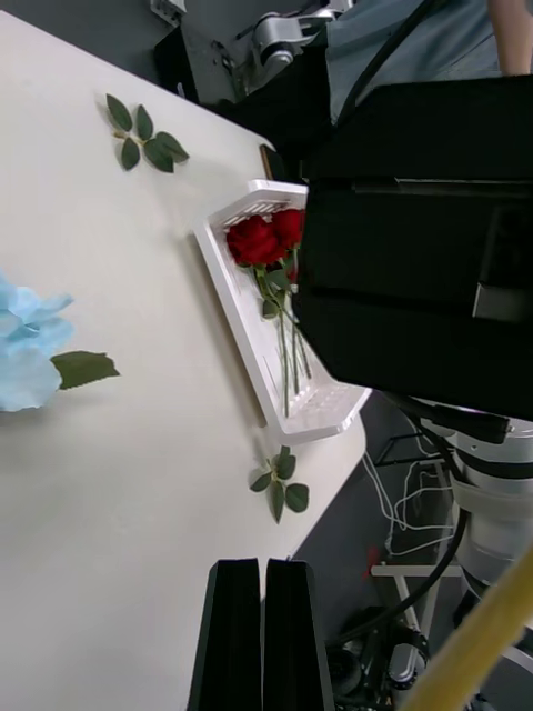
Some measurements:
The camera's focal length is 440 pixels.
Report the depth value at point (70, 602). Answer in a sentence.

Relative to the camera, point (70, 602) sits at a depth of 35.7 centimeters.

I want to know how far point (34, 344) is from the camera. Tell me briefly.

The z-distance from the camera to point (34, 344) is 27.9 centimeters.

Work out how far point (472, 360) is from the camera's viewpoint. Tell me briefly.

The camera depth at point (472, 360) is 9.7 centimeters.

